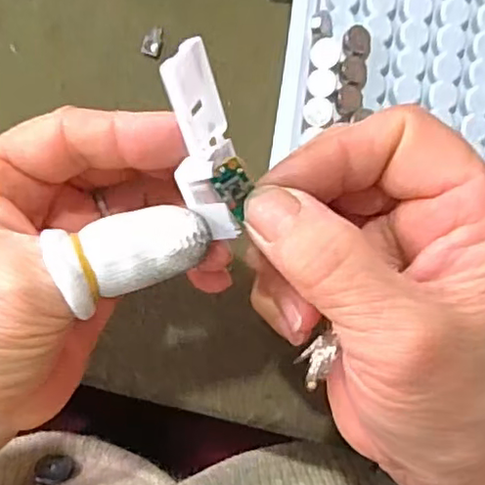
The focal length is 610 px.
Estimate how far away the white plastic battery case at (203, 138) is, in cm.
17.3
